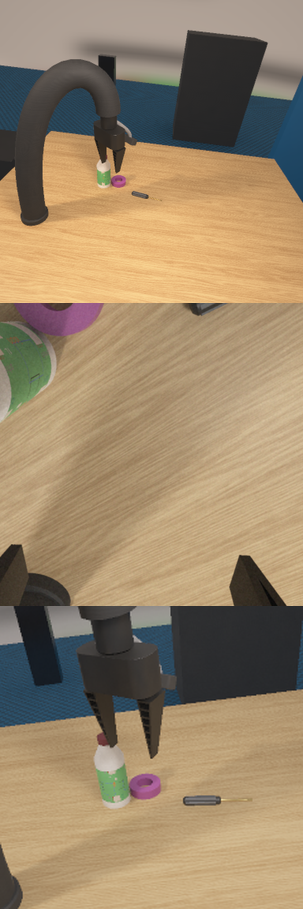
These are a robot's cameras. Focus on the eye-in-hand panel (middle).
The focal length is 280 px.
What's the depth to point (x=72, y=382)?
1: 5.8 cm
2: 47.2 cm
3: 11.7 cm
4: 23.4 cm
4

What's the depth to point (x=290, y=345)?
1: 5.8 cm
2: 22.7 cm
3: 11.5 cm
2

What's the depth to point (x=155, y=356)?
1: 33.8 cm
2: 74.7 cm
3: 22.8 cm
4: 50.3 cm
3

